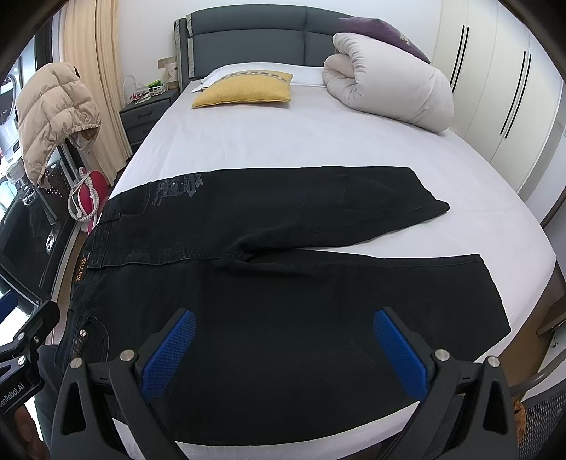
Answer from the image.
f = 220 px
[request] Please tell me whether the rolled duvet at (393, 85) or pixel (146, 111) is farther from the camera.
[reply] pixel (146, 111)
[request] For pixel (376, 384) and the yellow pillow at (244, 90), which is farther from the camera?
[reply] yellow pillow at (244, 90)
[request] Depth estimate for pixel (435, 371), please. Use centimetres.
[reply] 5.3
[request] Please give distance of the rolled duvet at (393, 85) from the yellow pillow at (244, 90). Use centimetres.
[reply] 65.4
